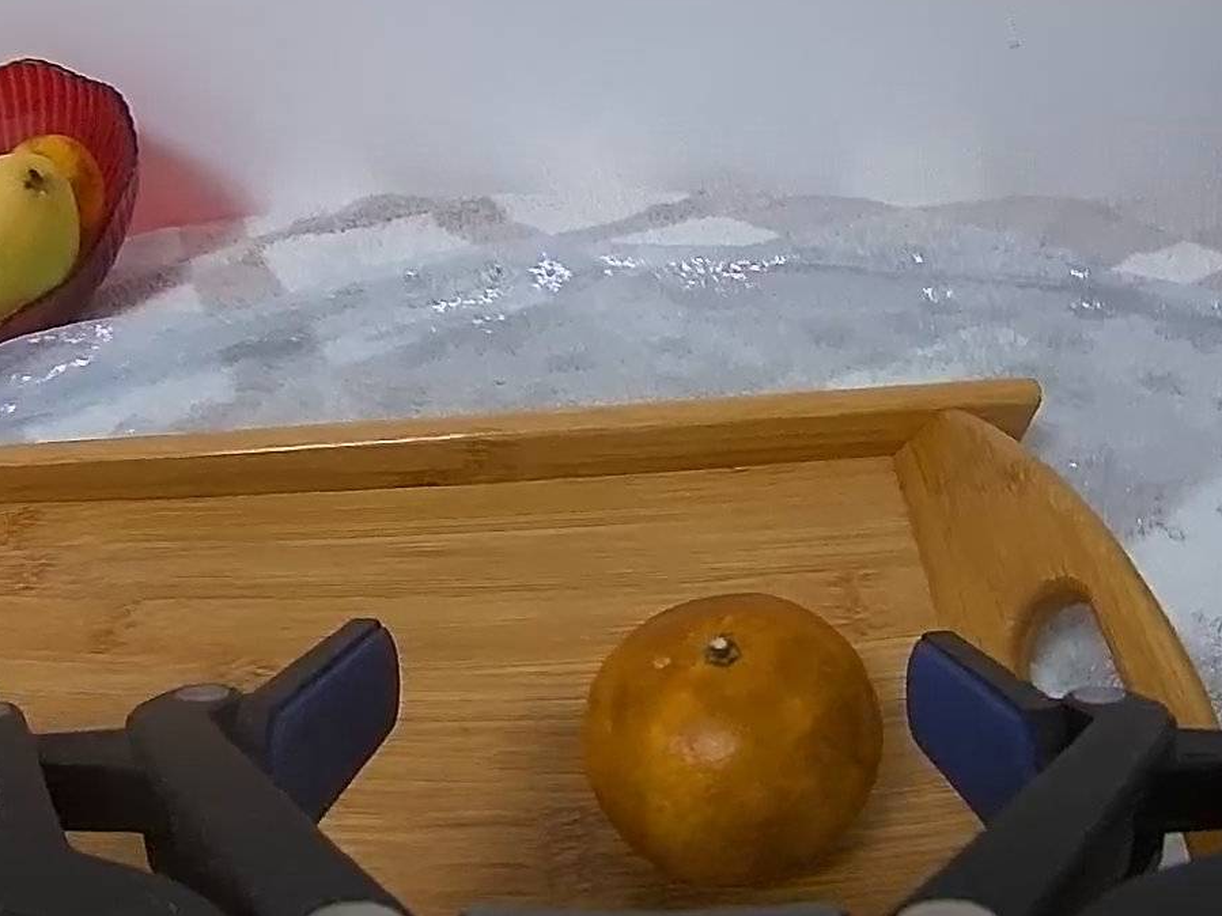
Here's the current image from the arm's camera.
### Where should a robot be, left or right of the tray at <82, 579>, to push it away from the side edge of the picture it's nearest?
left

### To slide the tray at <82, 579> away from the centre of the photo, which side of it should you push on, left or right?
right

